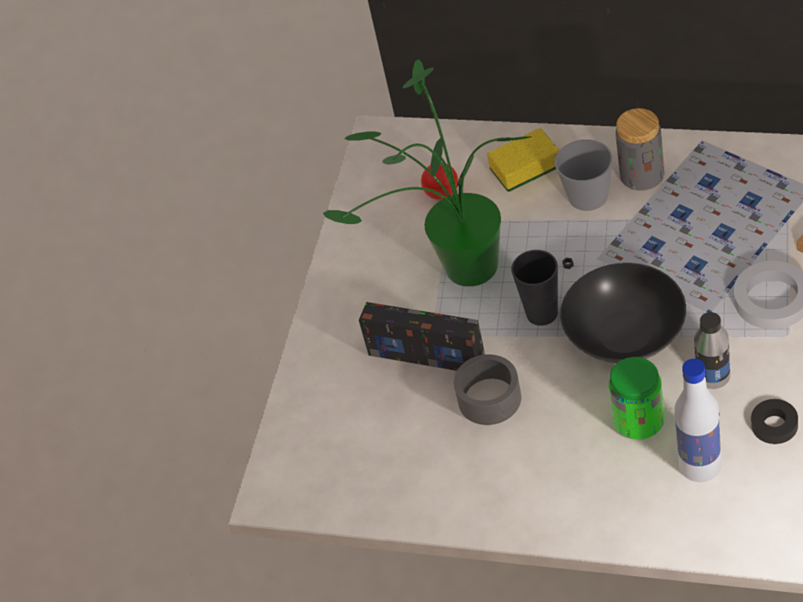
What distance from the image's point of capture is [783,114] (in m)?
3.34

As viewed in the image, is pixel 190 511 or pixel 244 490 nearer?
pixel 244 490

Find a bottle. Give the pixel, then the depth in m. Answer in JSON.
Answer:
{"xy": [697, 426], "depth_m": 2.602}

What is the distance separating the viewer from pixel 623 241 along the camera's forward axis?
301.2cm

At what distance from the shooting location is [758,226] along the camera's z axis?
298.8 centimetres

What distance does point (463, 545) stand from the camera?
8.872 feet

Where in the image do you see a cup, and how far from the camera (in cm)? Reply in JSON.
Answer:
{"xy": [585, 173], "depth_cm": 309.1}

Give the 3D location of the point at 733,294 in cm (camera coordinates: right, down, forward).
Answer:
(50.6, -1.0, 291.1)

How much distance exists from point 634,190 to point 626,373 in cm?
46.6

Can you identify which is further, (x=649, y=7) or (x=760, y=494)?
(x=649, y=7)

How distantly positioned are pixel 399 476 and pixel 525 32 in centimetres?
92.0

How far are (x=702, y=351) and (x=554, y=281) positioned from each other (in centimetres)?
25.4

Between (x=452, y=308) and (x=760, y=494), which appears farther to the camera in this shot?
(x=452, y=308)

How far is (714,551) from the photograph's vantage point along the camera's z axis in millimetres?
2633

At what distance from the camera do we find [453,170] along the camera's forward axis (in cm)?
310.8

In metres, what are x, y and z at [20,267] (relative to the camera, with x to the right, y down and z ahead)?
(-0.881, -0.077, 4.416)

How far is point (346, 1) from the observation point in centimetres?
482.3

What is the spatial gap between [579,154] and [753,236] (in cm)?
30.9

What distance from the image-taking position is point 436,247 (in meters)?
2.94
